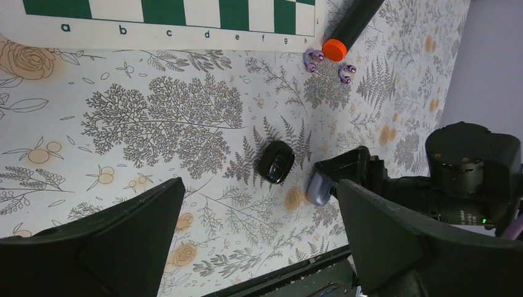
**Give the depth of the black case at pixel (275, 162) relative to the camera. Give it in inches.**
12.8 in

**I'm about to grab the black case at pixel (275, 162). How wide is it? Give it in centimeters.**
4.2 cm

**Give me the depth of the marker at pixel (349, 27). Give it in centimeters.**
36.0 cm

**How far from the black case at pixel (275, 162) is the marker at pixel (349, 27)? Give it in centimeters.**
21.1 cm

